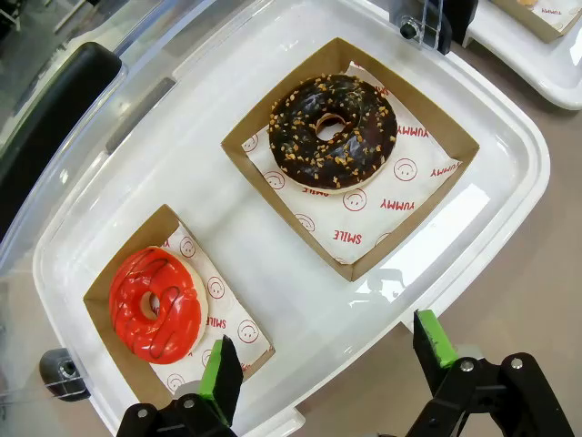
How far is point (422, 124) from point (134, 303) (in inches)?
10.41

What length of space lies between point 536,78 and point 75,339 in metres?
0.49

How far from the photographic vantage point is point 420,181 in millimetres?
226

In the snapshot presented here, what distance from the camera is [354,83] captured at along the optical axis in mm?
222

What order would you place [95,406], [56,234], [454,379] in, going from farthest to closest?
[56,234], [95,406], [454,379]

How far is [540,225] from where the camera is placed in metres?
0.21

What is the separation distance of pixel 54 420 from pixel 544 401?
48.6 centimetres

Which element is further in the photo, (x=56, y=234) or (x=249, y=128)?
(x=56, y=234)

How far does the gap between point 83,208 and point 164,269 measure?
5.79 inches

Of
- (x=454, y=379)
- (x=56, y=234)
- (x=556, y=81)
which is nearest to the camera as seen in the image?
(x=454, y=379)

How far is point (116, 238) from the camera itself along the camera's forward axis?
0.933 ft

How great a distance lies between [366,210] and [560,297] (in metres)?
0.18

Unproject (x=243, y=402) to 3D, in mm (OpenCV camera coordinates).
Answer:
(-37, 145, 235)

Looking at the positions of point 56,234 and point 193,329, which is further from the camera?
point 56,234

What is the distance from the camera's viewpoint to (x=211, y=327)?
24.9cm

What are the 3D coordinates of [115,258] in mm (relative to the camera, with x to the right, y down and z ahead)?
(-151, 31, 259)

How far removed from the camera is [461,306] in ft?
0.71

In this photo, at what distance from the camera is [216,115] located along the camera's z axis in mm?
279

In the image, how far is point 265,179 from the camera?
0.24 m

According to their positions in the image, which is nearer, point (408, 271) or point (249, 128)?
point (408, 271)

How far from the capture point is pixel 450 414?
2.79 inches

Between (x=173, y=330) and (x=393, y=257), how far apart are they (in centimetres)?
17.1

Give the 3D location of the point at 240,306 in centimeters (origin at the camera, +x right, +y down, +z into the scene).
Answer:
(-3.8, 6.5, 24.7)
